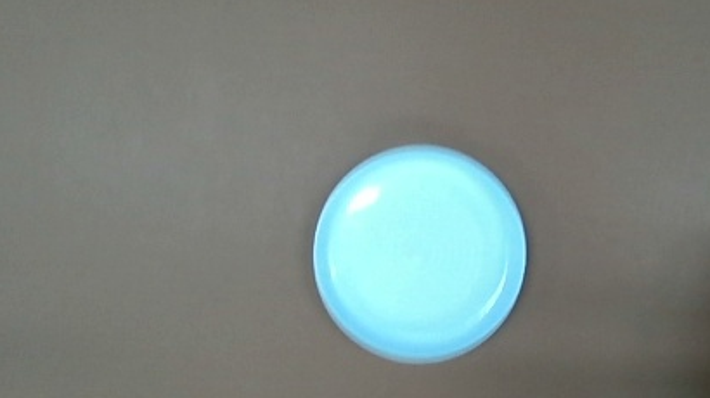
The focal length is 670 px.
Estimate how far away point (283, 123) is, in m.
0.602
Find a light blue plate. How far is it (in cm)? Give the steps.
Pixel: (419, 239)
Edge pixels: (419, 146), (419, 362)
Apparent size = 362 − 146 = 216 px
Physical size ≈ 19.1 cm
Distance = focal length × physical size / apparent size = 670 × 19.1 / 216 = 59.2 cm
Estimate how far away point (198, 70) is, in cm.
60.0
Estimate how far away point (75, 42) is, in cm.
59.8
